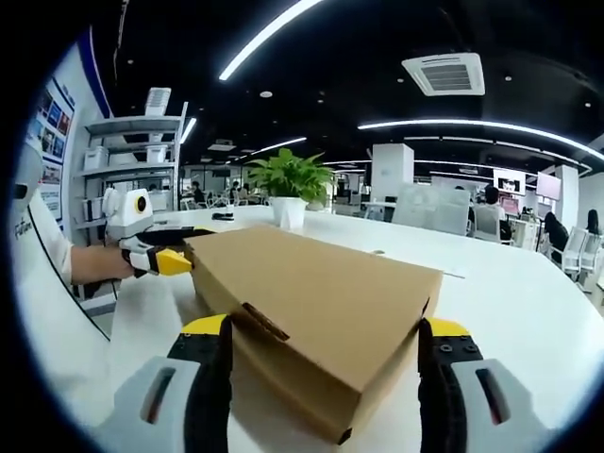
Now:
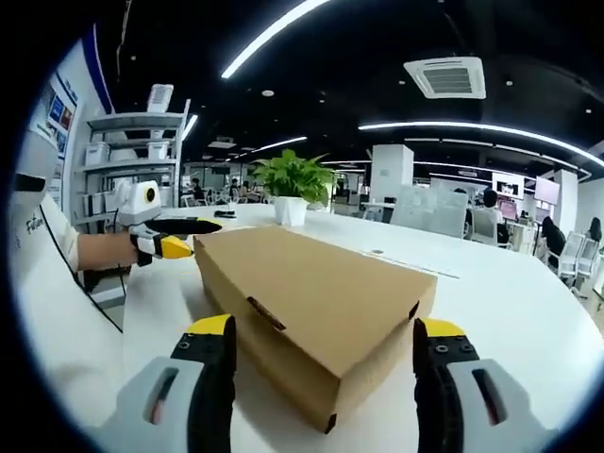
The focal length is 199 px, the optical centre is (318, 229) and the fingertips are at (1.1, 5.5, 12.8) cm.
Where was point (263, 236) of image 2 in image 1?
[261, 237]
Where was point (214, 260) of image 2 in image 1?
[206, 263]
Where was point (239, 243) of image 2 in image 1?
[235, 244]
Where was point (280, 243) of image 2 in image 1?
[279, 245]
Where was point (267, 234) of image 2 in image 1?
[264, 235]
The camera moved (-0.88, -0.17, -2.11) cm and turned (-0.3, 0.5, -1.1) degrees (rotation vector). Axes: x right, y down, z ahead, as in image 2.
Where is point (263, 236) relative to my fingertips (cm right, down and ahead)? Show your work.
Match in image 1: (261, 237)
Lens distortion: small
Corrected for the turn = (261, 237) rotated by (0.3, -0.5, 1.1) degrees = (259, 235)
Parallax in x = 259 − 263 = -4 px, too small to triangulate
Depth ≈ 24.5 cm
Right of the camera = (x − centre x) × depth ÷ focal length = (263 − 318) × 24.5 ÷ 199 = -6.8 cm
Down from the camera = (y − centre y) × depth ÷ focal length = (236 − 229) × 24.5 ÷ 199 = 0.9 cm
From the fingertips = (right, down, depth) − fingertips = (-6.8, 0.9, 24.5) − (1.1, 5.5, 12.8) = (-7.9, -4.6, 11.7) cm
Would the fingertips close on that exact spot? no
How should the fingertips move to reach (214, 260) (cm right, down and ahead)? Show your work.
Match in image 1: (206, 263)
Lens distortion: too large to triangulate
Depth ≈ 17.5 cm
Right of the camera ≈ -10.2 cm
Down from the camera ≈ 3.0 cm
From the fingertips = (right, down, depth) − fingertips = (-10.2, 3.0, 17.5) − (1.1, 5.5, 12.8) = (-11.3, -2.5, 4.7) cm
Would the fingertips close on that exact spot? no
